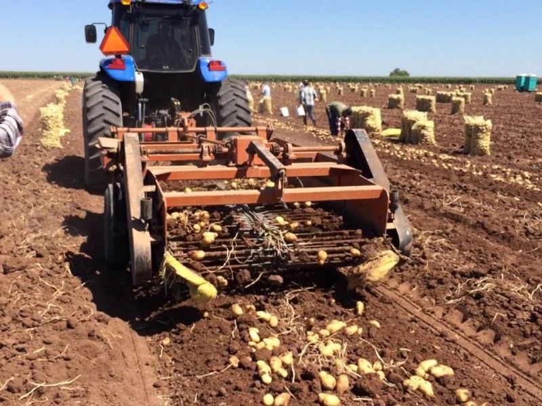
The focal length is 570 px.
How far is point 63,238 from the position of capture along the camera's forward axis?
5820 mm

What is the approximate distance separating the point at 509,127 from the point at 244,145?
14.9 meters

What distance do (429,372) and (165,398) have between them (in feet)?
5.49

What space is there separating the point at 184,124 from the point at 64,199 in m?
2.32

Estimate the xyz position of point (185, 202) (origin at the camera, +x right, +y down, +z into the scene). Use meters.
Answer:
(-0.61, 0.00, 4.11)

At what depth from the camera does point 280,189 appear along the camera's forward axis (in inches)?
171

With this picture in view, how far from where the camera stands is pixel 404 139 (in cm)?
1512

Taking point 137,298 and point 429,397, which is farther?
point 137,298

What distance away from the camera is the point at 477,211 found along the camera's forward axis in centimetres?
741

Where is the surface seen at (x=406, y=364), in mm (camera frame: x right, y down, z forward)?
(899, 1069, 3785)

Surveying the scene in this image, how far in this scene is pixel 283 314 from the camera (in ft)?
14.5

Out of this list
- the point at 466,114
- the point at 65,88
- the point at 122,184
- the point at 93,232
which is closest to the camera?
the point at 122,184

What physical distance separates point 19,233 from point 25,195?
6.18 ft

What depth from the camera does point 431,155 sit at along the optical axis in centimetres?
1223

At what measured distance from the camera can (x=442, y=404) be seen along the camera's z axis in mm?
3424

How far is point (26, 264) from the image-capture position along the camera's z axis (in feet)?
16.5

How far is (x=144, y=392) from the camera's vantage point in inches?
137

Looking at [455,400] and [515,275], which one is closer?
[455,400]

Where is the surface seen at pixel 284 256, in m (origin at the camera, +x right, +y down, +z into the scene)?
(0.11, 0.41, 4.38)

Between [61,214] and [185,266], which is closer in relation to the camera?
[185,266]

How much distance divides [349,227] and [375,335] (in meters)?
1.11

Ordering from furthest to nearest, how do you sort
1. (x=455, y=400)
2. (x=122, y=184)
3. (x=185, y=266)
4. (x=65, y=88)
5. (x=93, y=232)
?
1. (x=65, y=88)
2. (x=93, y=232)
3. (x=122, y=184)
4. (x=185, y=266)
5. (x=455, y=400)

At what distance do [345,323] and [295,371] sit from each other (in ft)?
2.55
